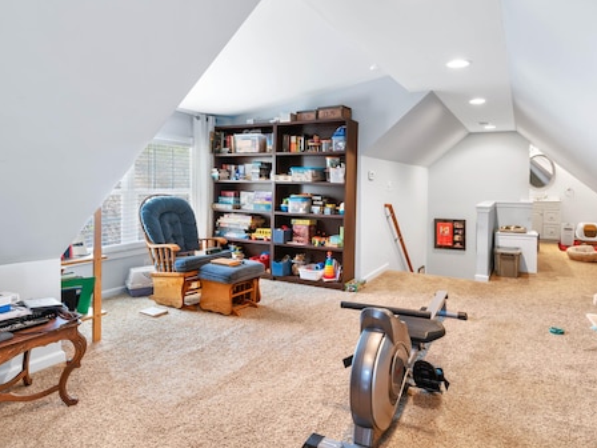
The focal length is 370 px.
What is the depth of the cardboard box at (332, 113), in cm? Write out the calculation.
Edge pixels: (317, 112), (351, 113)
Actual span ≈ 42.2 cm
Apparent span = √((351 − 317)² + (113 − 112)²) = 34 px
Depth = focal length × actual span ÷ apparent span = 370 × 42.2 ÷ 34 = 459.2 cm
